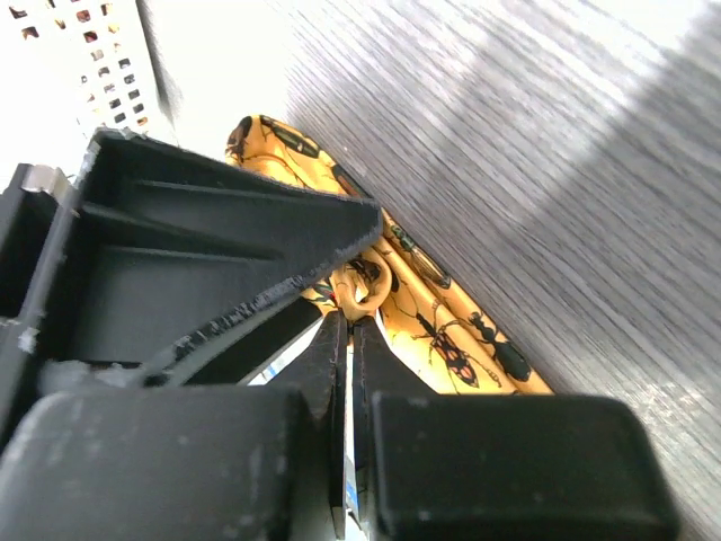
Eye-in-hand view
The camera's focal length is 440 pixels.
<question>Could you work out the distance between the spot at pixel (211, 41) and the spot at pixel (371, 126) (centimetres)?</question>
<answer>~11.5 centimetres</answer>
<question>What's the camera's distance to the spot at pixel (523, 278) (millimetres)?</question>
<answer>~110 millimetres</answer>
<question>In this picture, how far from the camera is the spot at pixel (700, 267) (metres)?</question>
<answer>~0.075 metres</answer>
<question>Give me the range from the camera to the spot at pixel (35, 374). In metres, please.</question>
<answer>~0.087 metres</answer>
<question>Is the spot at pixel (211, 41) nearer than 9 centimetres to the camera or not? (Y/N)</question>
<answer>N</answer>
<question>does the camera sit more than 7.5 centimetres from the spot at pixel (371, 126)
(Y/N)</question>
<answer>Y</answer>
